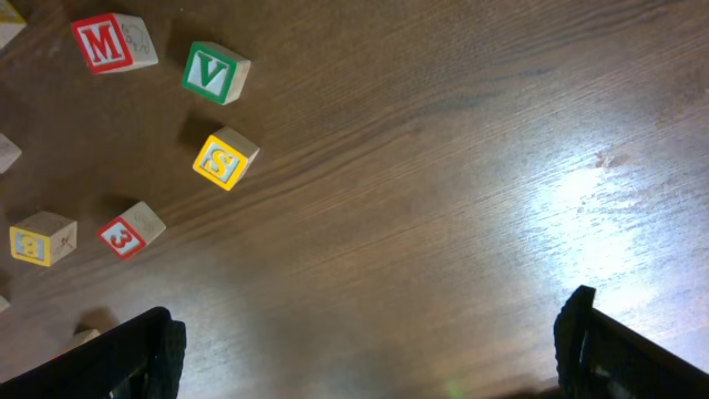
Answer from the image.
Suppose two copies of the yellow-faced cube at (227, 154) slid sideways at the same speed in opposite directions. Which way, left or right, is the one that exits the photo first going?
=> left
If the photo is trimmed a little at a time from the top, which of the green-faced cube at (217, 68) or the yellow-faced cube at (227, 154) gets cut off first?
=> the green-faced cube
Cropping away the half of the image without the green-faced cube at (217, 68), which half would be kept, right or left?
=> left
